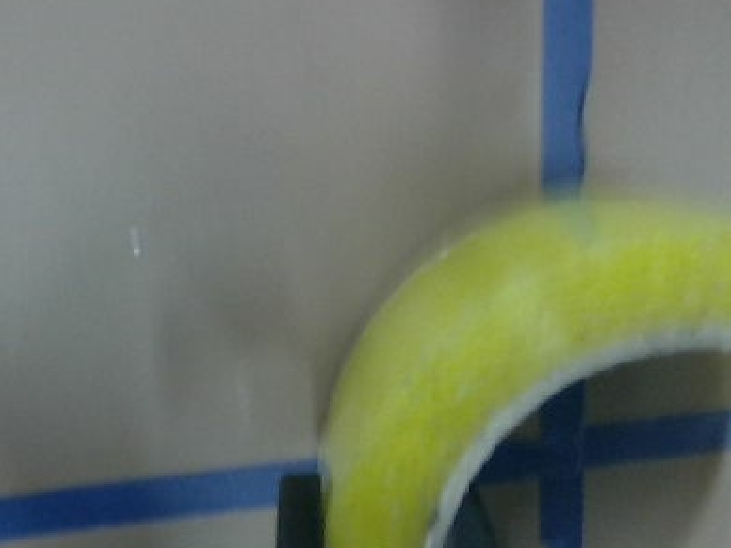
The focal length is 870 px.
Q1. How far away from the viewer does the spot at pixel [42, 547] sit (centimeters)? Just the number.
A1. 16.8

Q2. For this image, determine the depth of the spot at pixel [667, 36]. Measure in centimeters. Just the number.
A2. 17.8

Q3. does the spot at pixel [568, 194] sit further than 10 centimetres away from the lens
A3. Yes.

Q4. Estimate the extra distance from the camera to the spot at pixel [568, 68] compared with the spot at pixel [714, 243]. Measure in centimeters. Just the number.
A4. 4.5

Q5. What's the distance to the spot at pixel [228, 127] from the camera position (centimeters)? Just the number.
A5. 16.3

